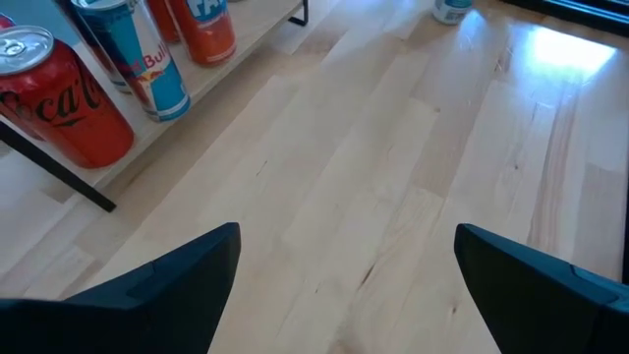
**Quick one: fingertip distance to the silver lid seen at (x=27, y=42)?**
28.9 cm

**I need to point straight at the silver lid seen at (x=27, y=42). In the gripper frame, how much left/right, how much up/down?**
22.9 cm to the left and 7.2 cm up

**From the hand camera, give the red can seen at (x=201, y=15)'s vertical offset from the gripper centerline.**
10.7 cm up

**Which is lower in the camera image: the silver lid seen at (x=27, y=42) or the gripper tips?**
the gripper tips

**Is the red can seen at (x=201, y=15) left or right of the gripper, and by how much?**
13.6 cm to the left

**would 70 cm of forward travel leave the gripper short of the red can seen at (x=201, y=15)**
nope

